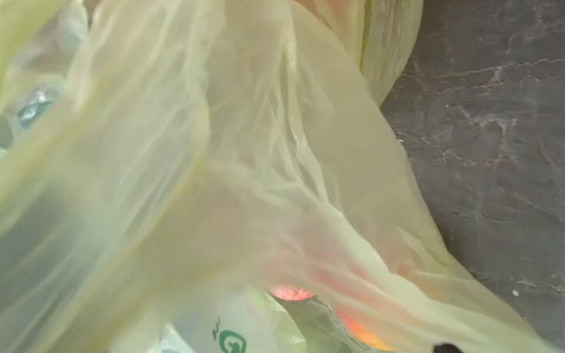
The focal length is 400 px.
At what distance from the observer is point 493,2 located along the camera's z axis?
262 millimetres

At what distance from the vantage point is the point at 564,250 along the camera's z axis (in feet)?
0.783

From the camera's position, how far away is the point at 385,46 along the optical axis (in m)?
0.246

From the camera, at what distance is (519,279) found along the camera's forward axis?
9.98 inches

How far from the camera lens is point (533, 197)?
249 millimetres

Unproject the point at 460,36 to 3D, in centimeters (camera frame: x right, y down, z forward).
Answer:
(12.1, -9.0, 27.5)

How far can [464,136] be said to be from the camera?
273 mm

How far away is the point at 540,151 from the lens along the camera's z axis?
0.246 metres

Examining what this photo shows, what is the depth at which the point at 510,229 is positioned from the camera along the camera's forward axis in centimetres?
25.6

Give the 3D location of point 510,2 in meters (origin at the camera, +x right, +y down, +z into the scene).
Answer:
(0.145, -0.104, 0.256)

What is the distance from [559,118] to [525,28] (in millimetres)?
56

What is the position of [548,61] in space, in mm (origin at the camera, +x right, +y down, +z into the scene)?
(158, -65, 243)

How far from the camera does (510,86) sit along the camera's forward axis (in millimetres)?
256
